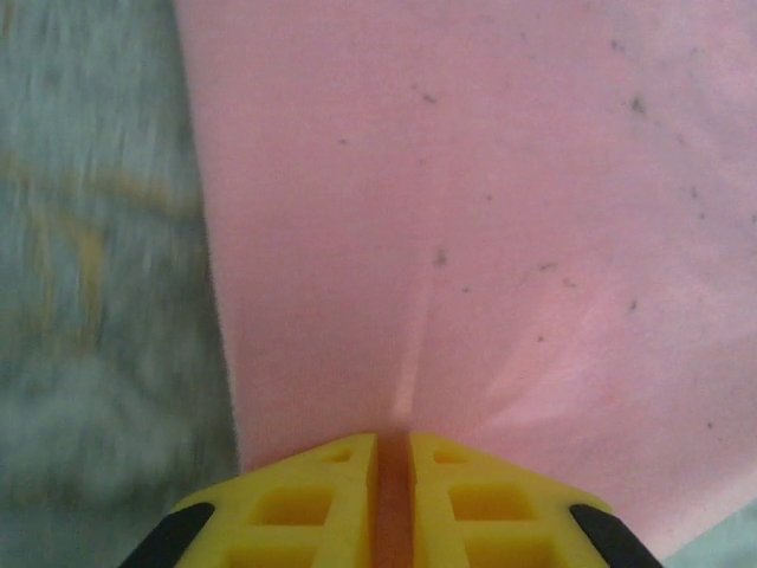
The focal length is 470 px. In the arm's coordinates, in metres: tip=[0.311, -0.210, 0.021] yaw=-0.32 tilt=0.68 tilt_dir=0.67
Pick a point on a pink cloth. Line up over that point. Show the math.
Pink cloth: pixel (481, 207)
Going straight down, the gripper lands at: (390, 459)
Gap right in the image ~ 0.019 m
Gap up in the image ~ 0.053 m
Image right, in the arm's axes = (cos(yaw), sin(yaw)) = (cos(-0.32), sin(-0.32)) = (0.949, -0.315)
Image up, in the arm's axes = (-sin(yaw), cos(yaw)) = (0.315, 0.949)
Move = gap right * image right + gap up * image up = 0.019 * (0.949, -0.315) + 0.053 * (0.315, 0.949) = (0.035, 0.044) m
New position = tip + move = (0.311, -0.210) + (0.035, 0.044) = (0.346, -0.166) m
Distance to move = sqrt(0.035**2 + 0.044**2) = 0.056 m
Lined up before moving (within 0.02 m)? 0.056 >= 0.02, so no
